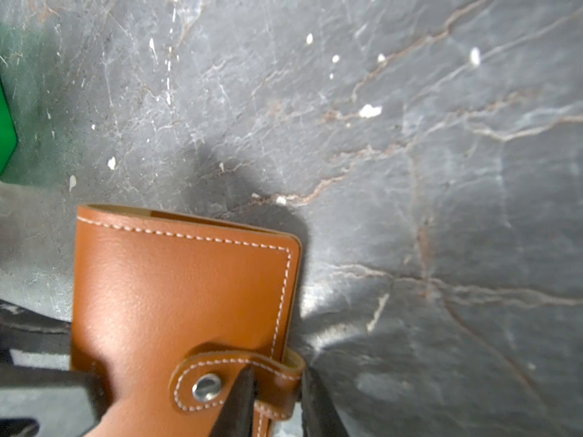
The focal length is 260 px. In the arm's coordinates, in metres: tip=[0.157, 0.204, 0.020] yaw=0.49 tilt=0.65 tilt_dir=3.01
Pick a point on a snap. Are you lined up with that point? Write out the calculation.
Snap: at (207, 387)
Where the gripper would land if it went straight down: (276, 380)
Error right in the picture ≈ -0.016 m
Error up in the picture ≈ 0.003 m
Picture right, in the arm's axes = (cos(yaw), sin(yaw)) = (cos(0.49), sin(0.49)) = (0.882, 0.471)
Picture up, in the arm's axes = (-sin(yaw), cos(yaw)) = (-0.471, 0.882)
Move = error right × picture right + error up × picture up = -0.016 × (0.882, 0.471) + 0.003 × (-0.471, 0.882) = (-0.016, -0.005) m
Target = tip + move = (0.157, 0.204) + (-0.016, -0.005) = (0.141, 0.199) m
Length of the move = √((-0.016)² + (-0.005)²) = 0.017 m
Lined up (within 0.02 m)? 0.017 < 0.02, so yes
